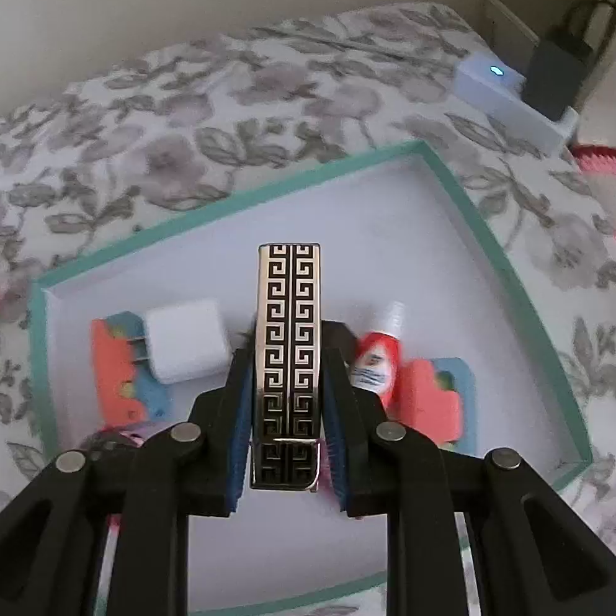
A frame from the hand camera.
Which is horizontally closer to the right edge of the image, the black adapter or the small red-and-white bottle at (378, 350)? the black adapter
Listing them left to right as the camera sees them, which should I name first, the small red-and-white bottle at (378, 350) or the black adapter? the small red-and-white bottle
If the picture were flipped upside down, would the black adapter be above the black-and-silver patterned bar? no
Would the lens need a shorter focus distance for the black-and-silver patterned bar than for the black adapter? yes
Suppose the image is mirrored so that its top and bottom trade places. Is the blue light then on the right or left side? right
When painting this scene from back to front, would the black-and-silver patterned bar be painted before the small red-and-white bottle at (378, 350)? no
